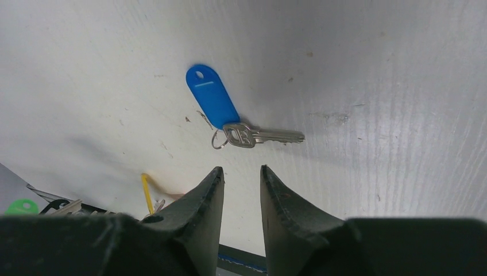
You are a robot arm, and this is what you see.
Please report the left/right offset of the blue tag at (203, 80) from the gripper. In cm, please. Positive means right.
-2.2
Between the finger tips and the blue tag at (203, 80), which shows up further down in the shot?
The finger tips.
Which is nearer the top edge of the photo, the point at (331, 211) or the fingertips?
The fingertips.
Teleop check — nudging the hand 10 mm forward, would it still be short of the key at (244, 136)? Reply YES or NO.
YES.
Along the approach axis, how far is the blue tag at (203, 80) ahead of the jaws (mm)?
38
